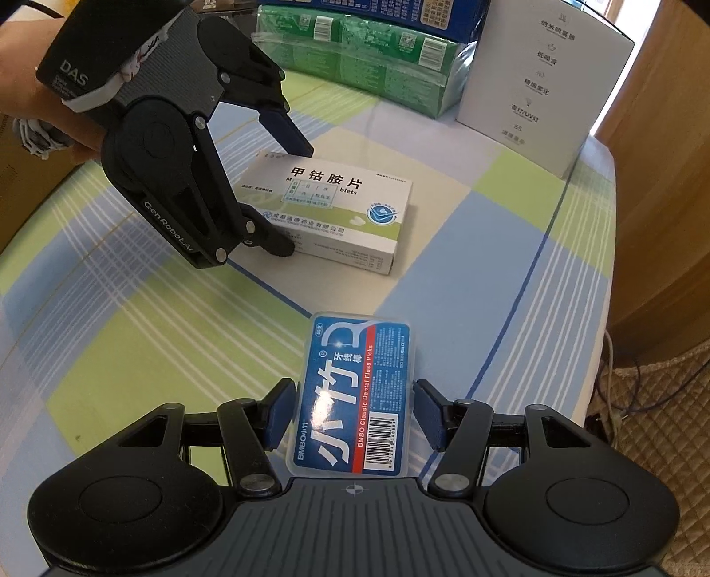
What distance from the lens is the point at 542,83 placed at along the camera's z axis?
0.221 meters

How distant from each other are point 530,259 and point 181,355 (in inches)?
10.32

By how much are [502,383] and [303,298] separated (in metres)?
0.138

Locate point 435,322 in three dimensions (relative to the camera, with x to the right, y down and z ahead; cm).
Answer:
(5.3, 1.1, 20.7)

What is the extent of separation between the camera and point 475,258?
0.231 meters

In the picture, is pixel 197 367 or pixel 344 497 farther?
pixel 197 367

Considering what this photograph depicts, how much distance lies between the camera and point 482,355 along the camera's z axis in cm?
19.8

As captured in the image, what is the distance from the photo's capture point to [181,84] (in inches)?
3.66

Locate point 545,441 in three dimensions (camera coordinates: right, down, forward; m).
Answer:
(0.046, 0.033, 0.065)

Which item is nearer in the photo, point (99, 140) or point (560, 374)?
point (99, 140)

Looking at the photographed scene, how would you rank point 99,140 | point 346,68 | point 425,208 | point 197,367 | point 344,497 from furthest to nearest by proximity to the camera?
point 346,68
point 425,208
point 197,367
point 99,140
point 344,497

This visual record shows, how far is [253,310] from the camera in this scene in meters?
0.204

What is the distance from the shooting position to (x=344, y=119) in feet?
0.995

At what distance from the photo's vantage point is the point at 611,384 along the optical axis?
547 millimetres

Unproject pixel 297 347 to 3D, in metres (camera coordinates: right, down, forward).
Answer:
(-0.033, 0.025, 0.194)

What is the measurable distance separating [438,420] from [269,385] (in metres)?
0.115

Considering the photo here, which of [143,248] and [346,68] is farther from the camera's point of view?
[346,68]

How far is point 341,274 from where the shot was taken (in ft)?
0.717

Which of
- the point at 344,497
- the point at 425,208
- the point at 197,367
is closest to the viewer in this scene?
the point at 344,497

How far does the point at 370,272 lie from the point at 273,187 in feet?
0.291

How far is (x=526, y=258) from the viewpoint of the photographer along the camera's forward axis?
0.235 m

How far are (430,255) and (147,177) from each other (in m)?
0.187
